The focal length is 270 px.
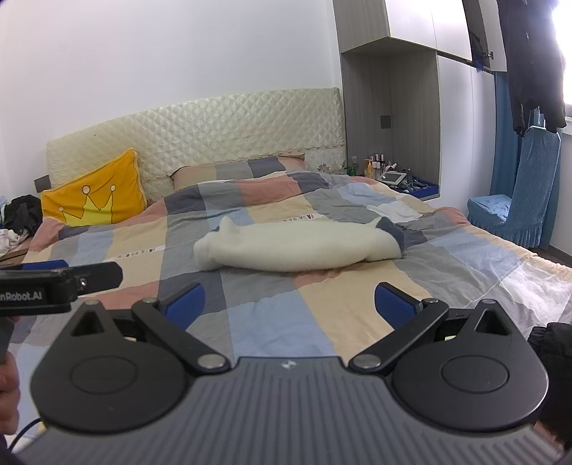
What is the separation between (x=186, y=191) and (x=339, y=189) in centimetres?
67.9

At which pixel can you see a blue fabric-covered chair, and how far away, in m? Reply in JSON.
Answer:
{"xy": [518, 204], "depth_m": 0.999}

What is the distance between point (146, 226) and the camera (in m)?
0.947

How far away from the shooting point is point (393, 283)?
53.1 centimetres

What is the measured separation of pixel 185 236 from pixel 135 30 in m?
1.303

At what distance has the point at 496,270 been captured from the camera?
0.475 meters

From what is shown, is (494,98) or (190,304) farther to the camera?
(494,98)

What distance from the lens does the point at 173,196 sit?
1064mm

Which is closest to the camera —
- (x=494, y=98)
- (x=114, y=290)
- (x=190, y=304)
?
(x=190, y=304)

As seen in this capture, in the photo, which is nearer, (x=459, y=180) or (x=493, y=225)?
(x=493, y=225)

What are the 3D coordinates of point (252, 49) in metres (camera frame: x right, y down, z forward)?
(-0.229, -1.013, 1.313)

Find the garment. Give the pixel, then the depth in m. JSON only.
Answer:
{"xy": [296, 248], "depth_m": 0.618}

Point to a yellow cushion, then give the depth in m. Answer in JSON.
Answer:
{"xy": [95, 197], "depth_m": 1.043}

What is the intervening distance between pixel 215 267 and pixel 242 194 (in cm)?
49.2

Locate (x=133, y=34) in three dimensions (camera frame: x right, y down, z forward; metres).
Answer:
(-0.922, -1.091, 1.044)

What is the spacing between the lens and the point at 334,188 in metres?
1.203

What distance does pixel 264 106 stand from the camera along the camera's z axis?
1.368 meters

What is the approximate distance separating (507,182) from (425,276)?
1.770m

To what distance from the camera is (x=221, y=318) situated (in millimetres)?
488

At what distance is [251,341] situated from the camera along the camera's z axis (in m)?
0.423

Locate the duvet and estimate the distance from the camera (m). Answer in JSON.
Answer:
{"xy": [279, 322], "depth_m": 0.469}
